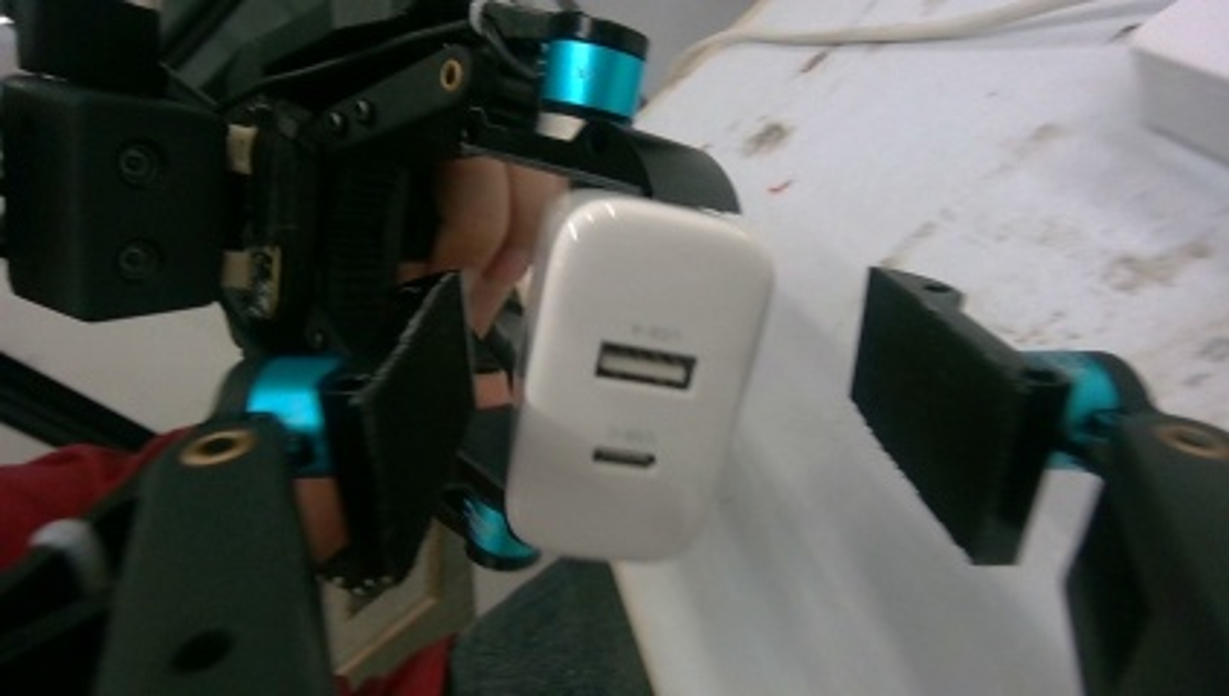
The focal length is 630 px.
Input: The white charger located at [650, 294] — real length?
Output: Best guess, 46 millimetres.
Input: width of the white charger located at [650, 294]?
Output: Probably around 27 millimetres.
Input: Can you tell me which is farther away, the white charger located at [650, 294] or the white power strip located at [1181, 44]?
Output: The white power strip is the farther one.
